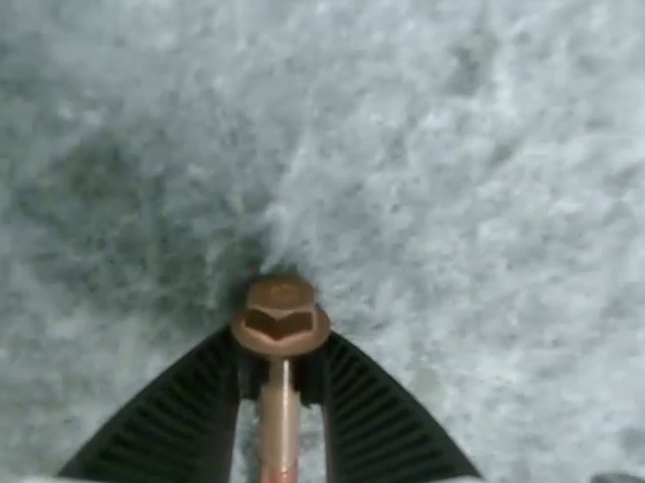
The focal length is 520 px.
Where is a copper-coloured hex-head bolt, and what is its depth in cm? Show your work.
Location: (283, 323)
Edges: (237, 317), (328, 317)
Size in pixels = 328 - 237 = 91 px
Real size ≈ 1.9 cm
Depth = focal length · real size / size in pixels = 520 · 1.9 / 91 = 10.9 cm
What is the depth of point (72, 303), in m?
0.112
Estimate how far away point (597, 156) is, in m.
0.098
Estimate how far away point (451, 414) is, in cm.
12.3
